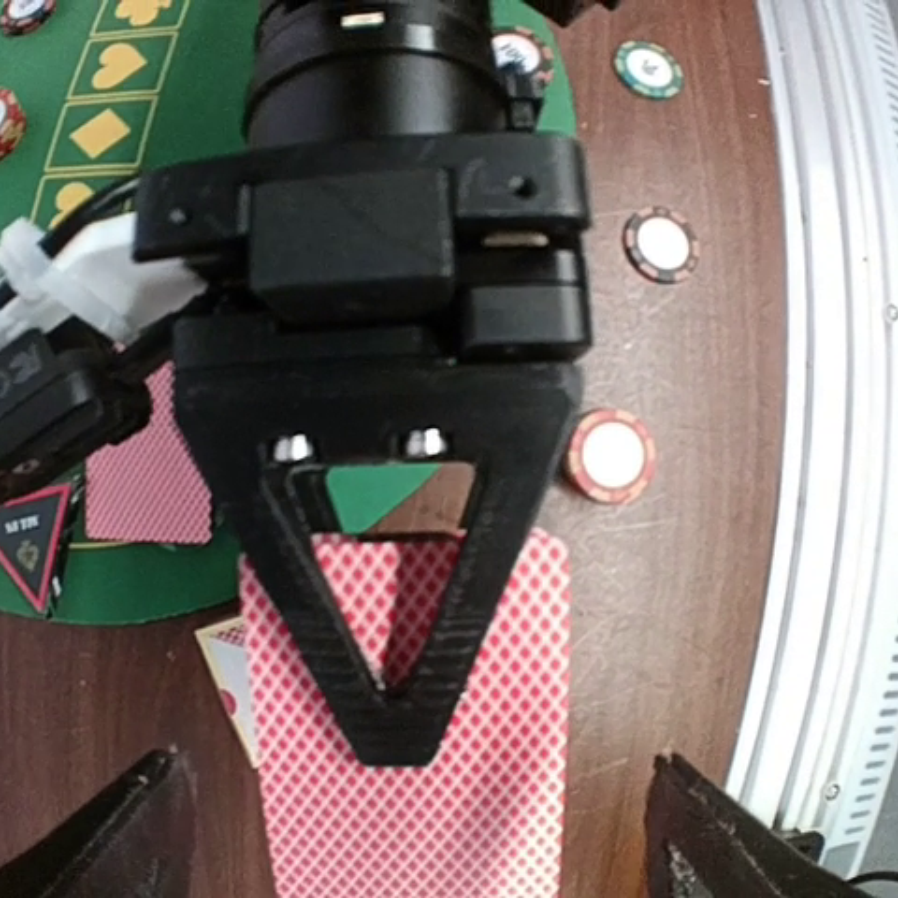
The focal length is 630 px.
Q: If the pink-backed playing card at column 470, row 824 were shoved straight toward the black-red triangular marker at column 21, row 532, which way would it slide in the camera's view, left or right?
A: left
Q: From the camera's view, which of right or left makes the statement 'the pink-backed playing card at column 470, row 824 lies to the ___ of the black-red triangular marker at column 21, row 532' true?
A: right
